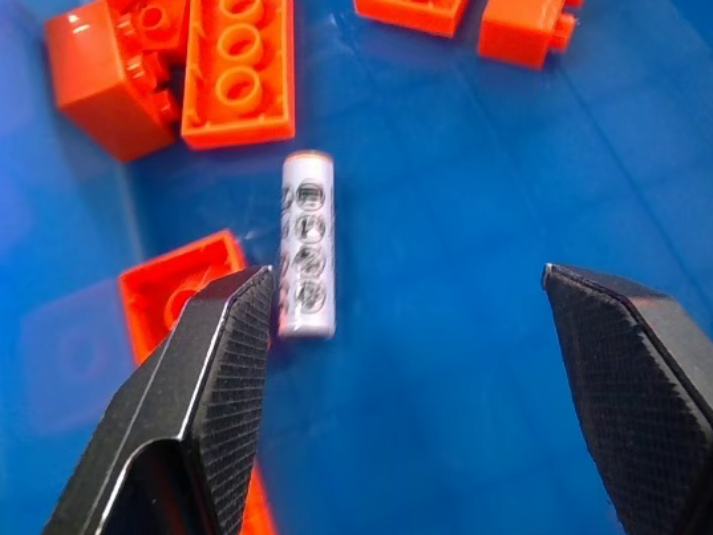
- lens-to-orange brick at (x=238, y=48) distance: 15.0 centimetres
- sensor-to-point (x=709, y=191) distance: 13.5 centimetres
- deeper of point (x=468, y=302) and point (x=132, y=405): Point (x=468, y=302)
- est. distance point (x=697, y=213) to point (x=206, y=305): 12.3 centimetres
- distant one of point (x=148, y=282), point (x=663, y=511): Point (x=148, y=282)
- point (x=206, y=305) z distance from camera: 7.8 centimetres
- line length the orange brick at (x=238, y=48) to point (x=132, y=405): 11.9 centimetres
